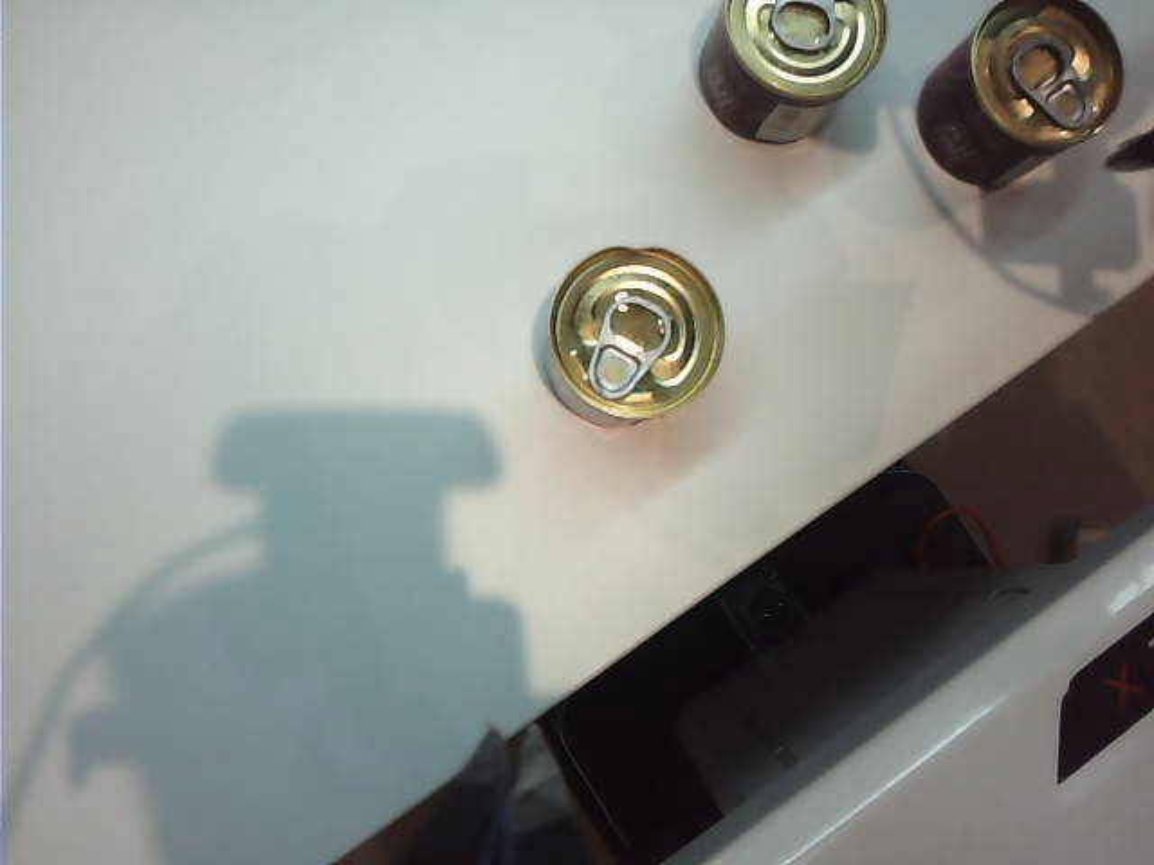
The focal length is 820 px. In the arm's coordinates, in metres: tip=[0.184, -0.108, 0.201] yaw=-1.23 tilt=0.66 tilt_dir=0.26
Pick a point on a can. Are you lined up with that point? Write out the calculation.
Can: pixel (1032, 85)
Where the gripper would land, going straight down: (527, 628)
Gap right in the picture ≈ 0.161 m
Gap up in the picture ≈ 0.182 m
Picture right, in the arm's axes = (cos(yaw), sin(yaw)) = (cos(-1.23), sin(-1.23)) = (0.334, -0.942)
Picture up, in the arm's axes = (-sin(yaw), cos(yaw)) = (0.942, 0.334)
Move = gap right × picture right + gap up × picture up = 0.161 × (0.334, -0.942) + 0.182 × (0.942, 0.334) = (0.225, -0.091) m
New position = tip + move = (0.184, -0.108) + (0.225, -0.091) = (0.409, -0.199) m
Distance to move = √(0.225² + (-0.091)²) = 0.243 m
Lined up (within 0.02 m)? 0.243 ≥ 0.02, so no
